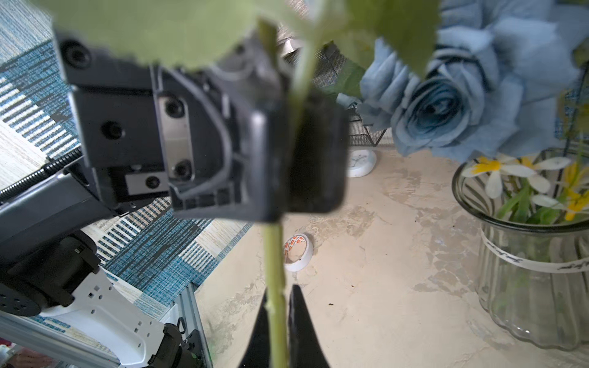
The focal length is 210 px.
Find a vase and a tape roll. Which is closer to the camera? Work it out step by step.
Vase: pixel (532, 282), depth ≈ 19.6 cm
Tape roll: pixel (295, 266), depth ≈ 51.3 cm
Compare the depths: 19.6 < 51.3
Closer: vase
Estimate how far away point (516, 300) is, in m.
0.22
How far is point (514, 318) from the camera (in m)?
0.23
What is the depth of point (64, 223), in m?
0.21
